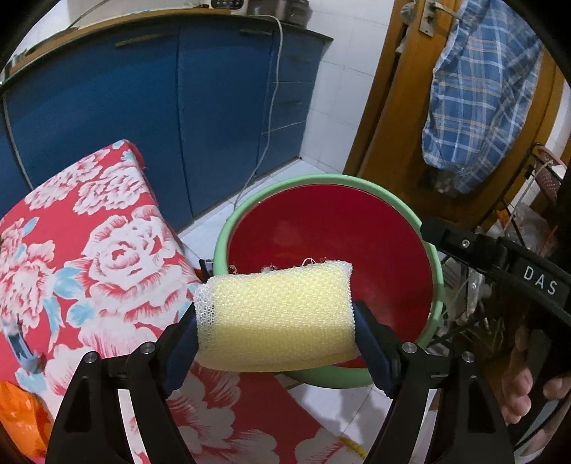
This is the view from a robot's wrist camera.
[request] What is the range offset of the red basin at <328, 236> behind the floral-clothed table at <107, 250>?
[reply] 18.8cm
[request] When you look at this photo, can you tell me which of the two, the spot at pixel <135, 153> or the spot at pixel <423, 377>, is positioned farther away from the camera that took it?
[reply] the spot at pixel <135, 153>
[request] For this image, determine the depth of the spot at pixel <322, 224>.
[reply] 32.2cm
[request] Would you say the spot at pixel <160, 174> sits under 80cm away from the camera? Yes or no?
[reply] yes
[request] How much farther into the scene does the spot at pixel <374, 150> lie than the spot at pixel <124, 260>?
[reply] 53.5cm
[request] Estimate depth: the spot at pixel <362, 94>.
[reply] 83.2cm
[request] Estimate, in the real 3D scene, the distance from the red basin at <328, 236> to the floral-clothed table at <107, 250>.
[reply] 29.3cm
